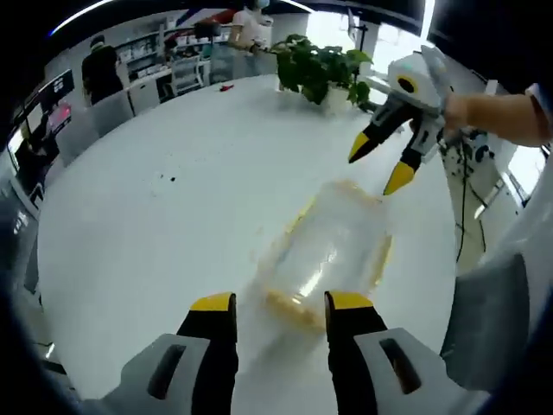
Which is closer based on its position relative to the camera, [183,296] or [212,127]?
[183,296]

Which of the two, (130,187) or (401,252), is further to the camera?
(130,187)

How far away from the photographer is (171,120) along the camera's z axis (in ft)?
1.660

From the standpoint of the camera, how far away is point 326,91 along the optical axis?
514mm

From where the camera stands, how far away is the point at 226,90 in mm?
728

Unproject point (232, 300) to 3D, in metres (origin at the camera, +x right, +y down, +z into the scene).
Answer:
(-0.028, 0.052, 0.092)

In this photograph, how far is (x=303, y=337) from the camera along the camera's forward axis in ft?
0.588

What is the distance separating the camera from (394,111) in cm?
19.1

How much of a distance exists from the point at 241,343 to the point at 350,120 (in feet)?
2.325

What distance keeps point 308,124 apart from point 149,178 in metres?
0.465

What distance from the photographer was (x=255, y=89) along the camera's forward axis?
2.455 ft

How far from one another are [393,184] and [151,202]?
1.284 ft

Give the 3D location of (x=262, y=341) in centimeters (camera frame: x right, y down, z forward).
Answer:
(-2.2, 15.6, 17.3)

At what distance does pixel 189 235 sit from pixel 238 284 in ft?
0.351

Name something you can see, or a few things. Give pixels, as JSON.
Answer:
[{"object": "clear container", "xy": [333, 251]}]

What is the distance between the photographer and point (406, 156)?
17.7cm

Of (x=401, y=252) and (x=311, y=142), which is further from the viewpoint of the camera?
(x=311, y=142)

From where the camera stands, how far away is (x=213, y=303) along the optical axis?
0.286 ft
